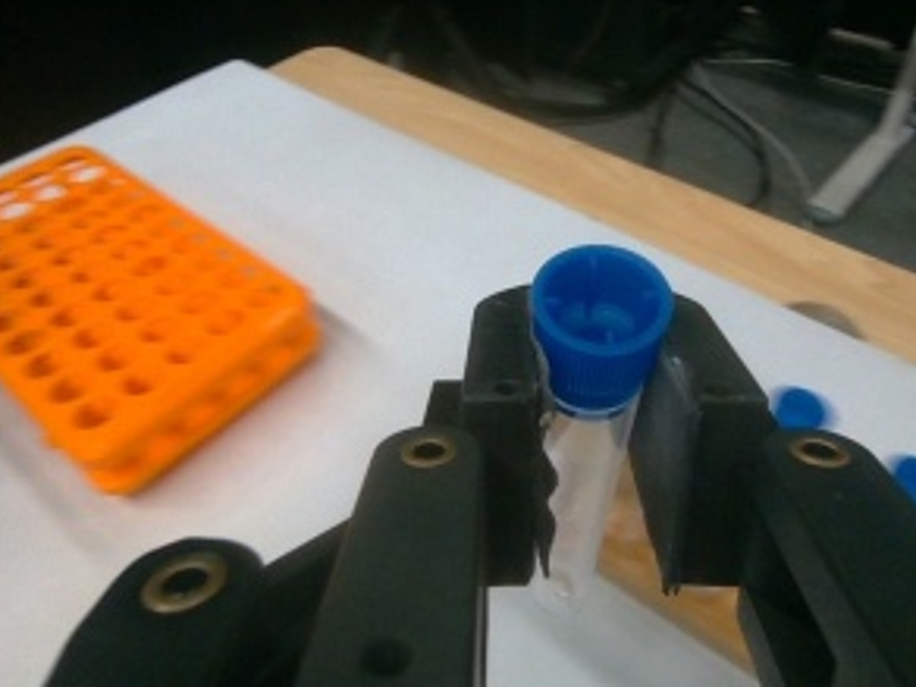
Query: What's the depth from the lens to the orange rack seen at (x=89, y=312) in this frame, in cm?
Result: 33.4 cm.
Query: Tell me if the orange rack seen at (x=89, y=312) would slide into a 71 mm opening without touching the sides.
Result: Nope.
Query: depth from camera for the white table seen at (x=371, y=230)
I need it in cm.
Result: 44.9 cm.
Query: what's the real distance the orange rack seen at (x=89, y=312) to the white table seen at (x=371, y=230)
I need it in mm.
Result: 171 mm.
